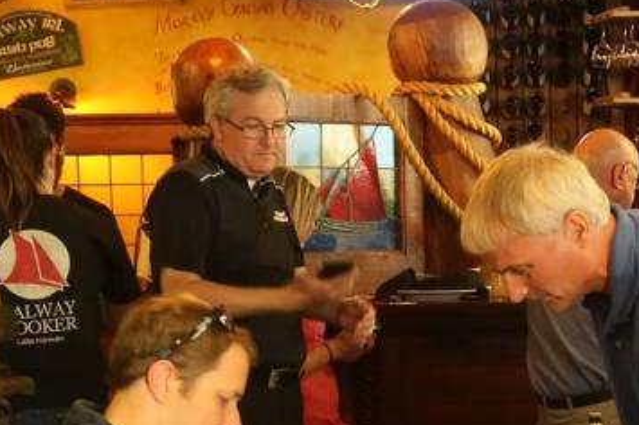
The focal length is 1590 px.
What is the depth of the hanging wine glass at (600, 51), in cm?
799.2
